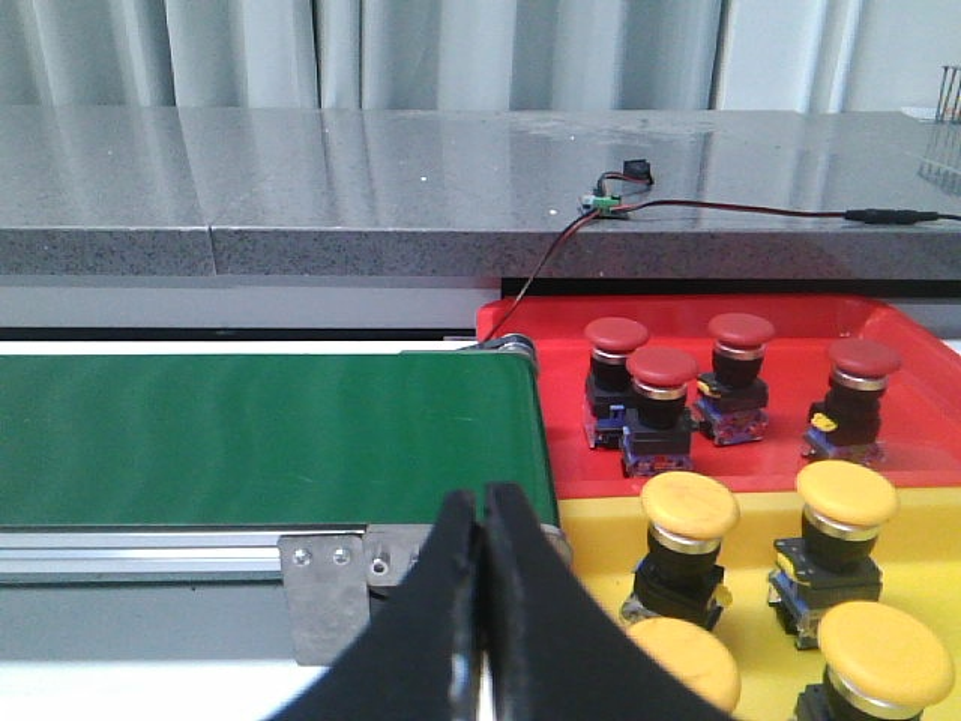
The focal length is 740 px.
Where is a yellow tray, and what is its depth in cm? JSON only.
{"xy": [916, 555], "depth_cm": 36.6}
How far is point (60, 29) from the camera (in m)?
1.111
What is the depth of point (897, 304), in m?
0.596
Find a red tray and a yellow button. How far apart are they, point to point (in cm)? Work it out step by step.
Red tray: at (919, 436), depth ≈ 47.0 cm
Yellow button: at (688, 503), depth ≈ 28.9 cm
Offset in the image plane ≈ 19.7 cm
Depth offset = 47.0 - 28.9 = 18.1 cm
Distance = sqrt(offset in the image plane^2 + depth offset^2) = sqrt(19.7^2 + 18.1^2) = 26.8 cm
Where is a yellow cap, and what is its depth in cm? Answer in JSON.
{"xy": [688, 652], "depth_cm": 22.7}
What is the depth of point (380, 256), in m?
0.563
